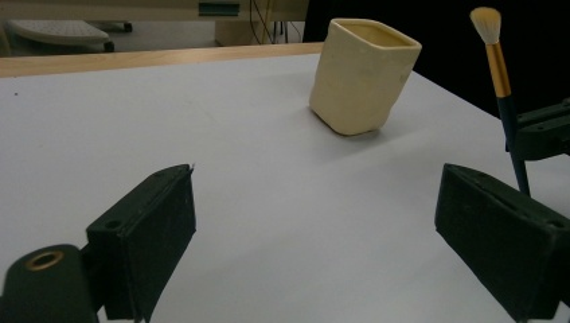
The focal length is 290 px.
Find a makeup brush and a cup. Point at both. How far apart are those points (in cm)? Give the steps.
Makeup brush: pixel (485, 16), depth ≈ 15.3 cm
Cup: pixel (369, 55), depth ≈ 27.1 cm
Offset in the image plane ≈ 3.5 cm
Depth offset = 27.1 - 15.3 = 11.8 cm
Straight-line distance = sqrt(offset in the image plane^2 + depth offset^2) = sqrt(3.5^2 + 11.8^2) = 12.3 cm
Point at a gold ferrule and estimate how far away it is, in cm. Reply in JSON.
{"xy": [498, 66], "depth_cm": 16.5}
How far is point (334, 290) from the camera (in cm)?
19.5
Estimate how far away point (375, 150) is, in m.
0.333
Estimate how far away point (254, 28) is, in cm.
155.8
